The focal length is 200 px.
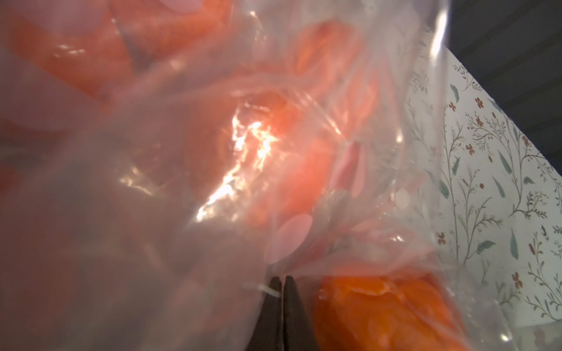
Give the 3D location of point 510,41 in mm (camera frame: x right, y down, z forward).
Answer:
(349, -191, 299)

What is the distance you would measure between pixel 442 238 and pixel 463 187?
0.071 meters

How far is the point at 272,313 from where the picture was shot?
0.232ft

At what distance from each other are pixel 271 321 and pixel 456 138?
0.279m

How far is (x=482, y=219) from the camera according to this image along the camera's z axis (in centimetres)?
20.5

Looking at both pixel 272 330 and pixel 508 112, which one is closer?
pixel 272 330

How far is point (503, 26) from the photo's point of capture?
0.971 feet

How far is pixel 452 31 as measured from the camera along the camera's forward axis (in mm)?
333

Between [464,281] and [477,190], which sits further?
[477,190]

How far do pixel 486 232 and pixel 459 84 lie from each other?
188 mm

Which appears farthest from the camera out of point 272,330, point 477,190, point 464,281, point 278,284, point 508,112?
point 508,112

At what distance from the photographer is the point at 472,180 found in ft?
0.717

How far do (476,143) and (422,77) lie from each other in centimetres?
10.0

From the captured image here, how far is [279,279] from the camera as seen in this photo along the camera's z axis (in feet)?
0.294

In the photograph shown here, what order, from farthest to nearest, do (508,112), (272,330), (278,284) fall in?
(508,112) → (278,284) → (272,330)

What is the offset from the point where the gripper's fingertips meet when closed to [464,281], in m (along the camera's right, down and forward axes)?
(0.161, 0.037, 0.078)

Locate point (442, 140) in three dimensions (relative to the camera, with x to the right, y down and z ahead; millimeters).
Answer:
(180, -36, 220)

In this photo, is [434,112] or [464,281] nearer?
[464,281]

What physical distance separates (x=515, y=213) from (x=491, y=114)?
5.37 inches

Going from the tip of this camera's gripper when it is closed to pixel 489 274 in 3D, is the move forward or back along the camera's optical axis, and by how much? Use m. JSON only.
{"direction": "forward", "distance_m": 0.090}

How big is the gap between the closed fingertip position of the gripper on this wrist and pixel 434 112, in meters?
0.254

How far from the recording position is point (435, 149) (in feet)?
0.694

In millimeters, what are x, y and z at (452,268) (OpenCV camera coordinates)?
(150, 77, 172)

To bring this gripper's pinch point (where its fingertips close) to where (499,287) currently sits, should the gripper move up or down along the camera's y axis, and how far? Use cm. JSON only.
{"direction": "down", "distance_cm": 4.8}

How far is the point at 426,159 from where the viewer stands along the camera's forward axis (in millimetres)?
200

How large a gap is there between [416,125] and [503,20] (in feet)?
0.857

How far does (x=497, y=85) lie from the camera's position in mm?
337
